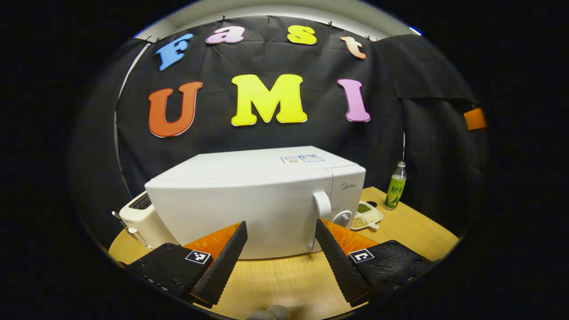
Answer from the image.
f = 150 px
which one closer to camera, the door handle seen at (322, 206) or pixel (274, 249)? the door handle seen at (322, 206)
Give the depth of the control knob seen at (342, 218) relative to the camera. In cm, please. The control knob seen at (342, 218) sits about 23.0 centimetres away.
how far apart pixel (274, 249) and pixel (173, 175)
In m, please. Looks like 0.265 metres.
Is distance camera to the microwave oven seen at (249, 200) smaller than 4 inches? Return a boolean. False
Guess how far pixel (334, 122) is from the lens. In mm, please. Looks like 655 millimetres.
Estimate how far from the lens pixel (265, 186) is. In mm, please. It's 199 millimetres away.
